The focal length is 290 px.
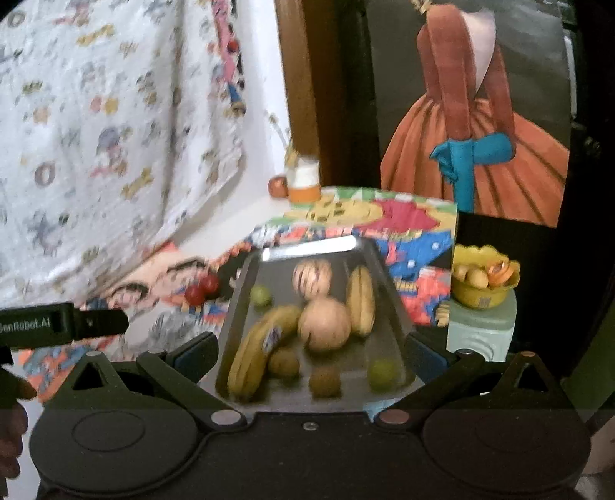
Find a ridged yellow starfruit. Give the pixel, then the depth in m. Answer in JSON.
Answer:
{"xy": [359, 300], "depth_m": 0.298}

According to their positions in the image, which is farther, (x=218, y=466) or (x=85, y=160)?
(x=85, y=160)

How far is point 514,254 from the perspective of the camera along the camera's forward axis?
75.4cm

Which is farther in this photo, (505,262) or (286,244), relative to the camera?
(505,262)

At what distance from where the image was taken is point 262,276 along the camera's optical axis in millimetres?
421

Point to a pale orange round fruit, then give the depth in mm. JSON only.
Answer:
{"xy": [324, 324], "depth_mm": 264}

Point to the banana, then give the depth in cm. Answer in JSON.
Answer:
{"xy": [257, 345], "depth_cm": 25.7}

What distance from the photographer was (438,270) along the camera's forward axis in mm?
372

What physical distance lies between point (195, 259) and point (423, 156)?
26.94 inches

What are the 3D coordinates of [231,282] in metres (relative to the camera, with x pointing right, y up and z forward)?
(-0.118, -0.025, 0.415)

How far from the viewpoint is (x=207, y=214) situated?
609 millimetres

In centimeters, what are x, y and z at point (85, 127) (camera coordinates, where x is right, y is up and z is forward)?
(-34.3, 20.9, 29.6)

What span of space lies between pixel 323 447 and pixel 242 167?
0.708m

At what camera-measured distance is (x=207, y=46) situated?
0.448m

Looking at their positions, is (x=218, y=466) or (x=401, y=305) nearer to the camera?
(x=218, y=466)

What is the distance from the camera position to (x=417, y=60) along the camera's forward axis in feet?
2.021

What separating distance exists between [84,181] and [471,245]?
993mm

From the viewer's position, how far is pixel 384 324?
0.302m

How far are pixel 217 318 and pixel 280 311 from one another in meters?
0.097

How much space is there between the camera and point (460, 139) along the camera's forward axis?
68.1 cm
